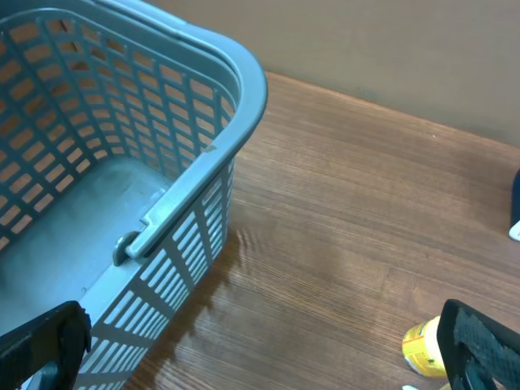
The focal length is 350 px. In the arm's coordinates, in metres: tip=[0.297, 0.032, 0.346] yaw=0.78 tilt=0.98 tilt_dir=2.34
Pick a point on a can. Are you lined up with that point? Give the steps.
Can: at (420, 352)
Going straight down, the gripper lands at: (259, 381)
Gap right in the picture ≈ 0.173 m
Gap up in the picture ≈ 0.024 m
Picture right, in the arm's axes = (cos(yaw), sin(yaw)) = (cos(0.78), sin(0.78)) = (0.711, 0.703)
Picture up, in the arm's axes = (-sin(yaw), cos(yaw)) = (-0.703, 0.711)
Move = gap right × picture right + gap up × picture up = 0.173 × (0.711, 0.703) + 0.024 × (-0.703, 0.711) = (0.106, 0.139) m
Goal = tip + move = (0.297, 0.032) + (0.106, 0.139) = (0.403, 0.171) m
Length of the move = √(0.106² + 0.139²) = 0.175 m
Lined up (within 0.02 m)? 0.175 ≥ 0.02, so no
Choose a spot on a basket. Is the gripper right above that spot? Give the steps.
Basket: at (83, 133)
Going straight down, the gripper lands at: (259, 381)
Gap right in the picture ≈ -0.233 m
Gap up in the picture ≈ 0.281 m
Picture right, in the arm's axes = (cos(yaw), sin(yaw)) = (cos(0.78), sin(0.78)) = (0.711, 0.703)
Picture up, in the arm's axes = (-sin(yaw), cos(yaw)) = (-0.703, 0.711)
Move = gap right × picture right + gap up × picture up = -0.233 × (0.711, 0.703) + 0.281 × (-0.703, 0.711) = (-0.363, 0.036) m
Goal = tip + move = (0.297, 0.032) + (-0.363, 0.036) = (-0.066, 0.068) m
Length of the move = √((-0.363)² + 0.036²) = 0.365 m
Lined up (within 0.02 m)? 0.365 ≥ 0.02, so no
